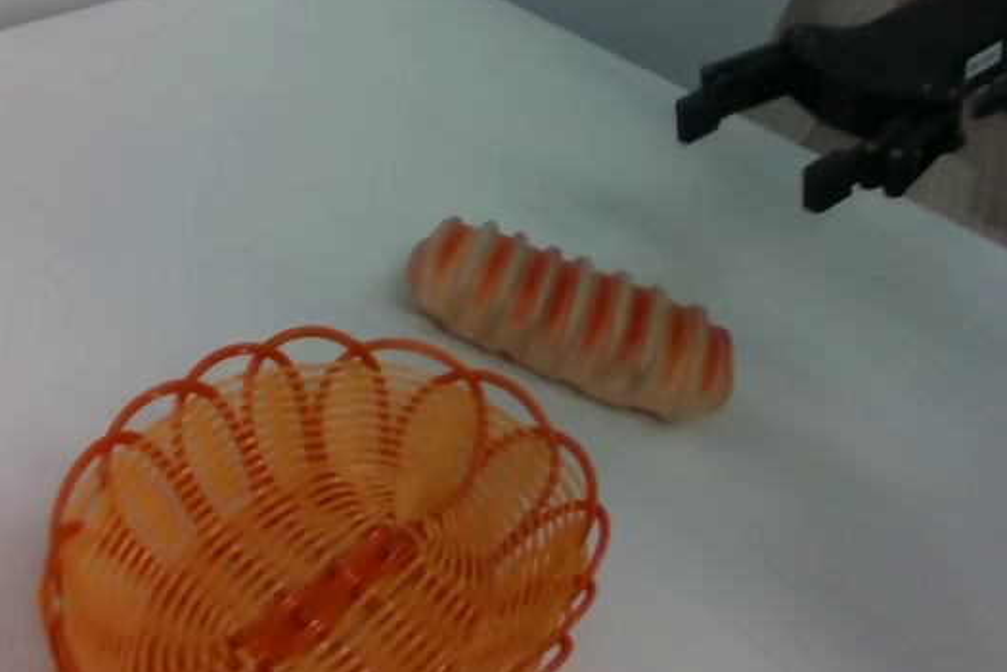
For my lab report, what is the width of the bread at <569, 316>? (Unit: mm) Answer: 51 millimeters.
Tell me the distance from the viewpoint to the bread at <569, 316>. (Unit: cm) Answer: 46.0 centimeters.
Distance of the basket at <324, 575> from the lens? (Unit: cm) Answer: 33.6 centimeters.
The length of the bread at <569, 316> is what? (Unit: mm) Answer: 142 millimeters.
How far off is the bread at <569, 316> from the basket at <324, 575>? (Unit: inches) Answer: 6.5 inches.
